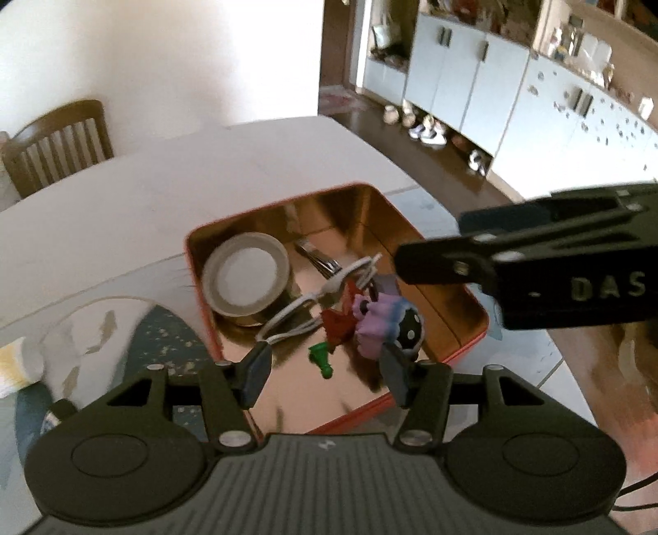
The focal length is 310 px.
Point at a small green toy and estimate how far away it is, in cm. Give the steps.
Pixel: (321, 358)
Edge pixels: (317, 343), (323, 377)
Apparent size = sqrt((323 - 317)^2 + (377 - 343)^2) = 35 px
Real size: about 2.7 cm
Distance = focal length * real size / apparent size = 310 * 2.7 / 35 = 23.9 cm
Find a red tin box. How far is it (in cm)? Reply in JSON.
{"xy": [462, 347], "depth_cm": 18.6}
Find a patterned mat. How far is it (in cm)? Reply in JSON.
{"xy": [165, 342], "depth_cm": 23.8}
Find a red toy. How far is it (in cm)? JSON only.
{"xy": [337, 325], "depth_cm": 22.9}
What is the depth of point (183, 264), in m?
0.292
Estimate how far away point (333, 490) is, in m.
0.045
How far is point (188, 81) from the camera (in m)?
0.864
